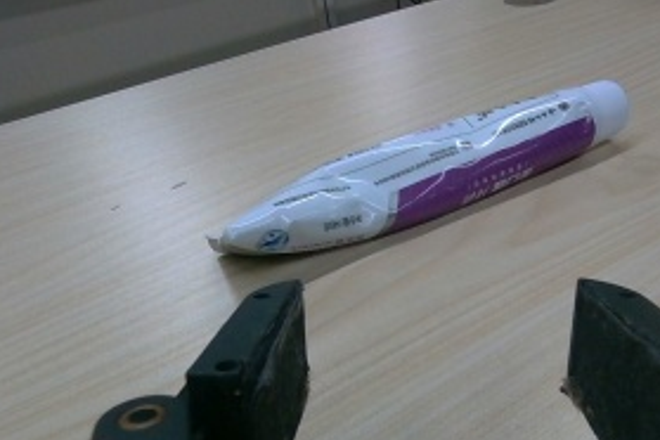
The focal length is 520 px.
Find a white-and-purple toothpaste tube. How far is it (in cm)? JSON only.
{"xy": [415, 178], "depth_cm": 20.6}
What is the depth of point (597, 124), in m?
0.23
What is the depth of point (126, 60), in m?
1.37
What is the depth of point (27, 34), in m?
1.23
